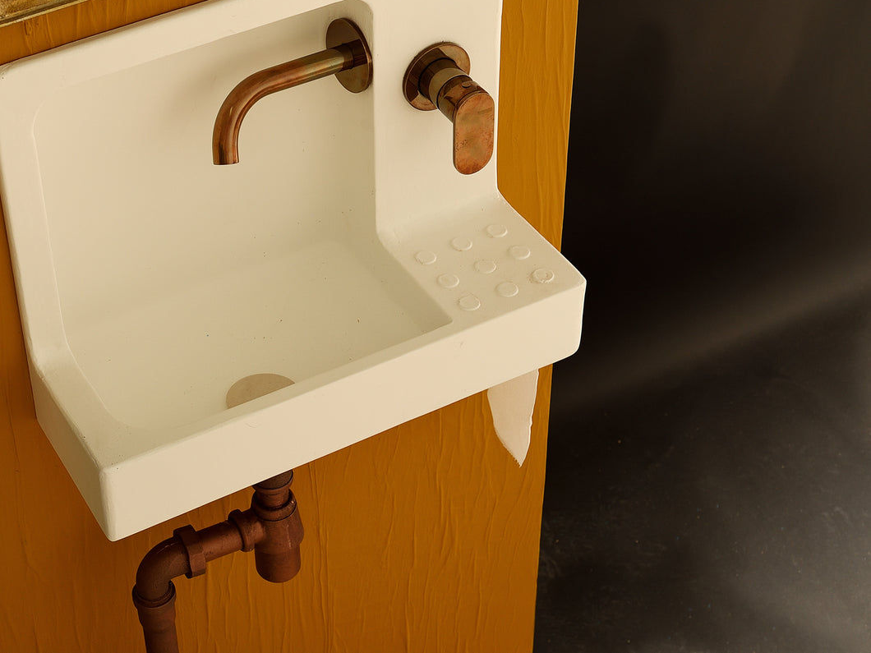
depth of the point at x=71, y=209
Use feet. Tell me briefly. 5.1 feet, roughly.
Guess how far the sink basin is from the lens. Use feet. Tell me briefly. 5.5 feet from the camera.
Calculate the distance from the sink basin seen at x=266, y=235 to the point at x=107, y=193. Use feet. Tell me briefly. ~0.5 feet
What's the length of the vector from the point at x=484, y=247 to the point at x=71, y=209 in feet? Tell me briefly. Somewhere around 1.1 feet.
Is it more than 2 feet from the camera to the point at x=484, y=247? Reply YES or NO. YES
depth from camera for the point at x=107, y=193
Use feet. Tell me briefly. Around 5.1 feet.
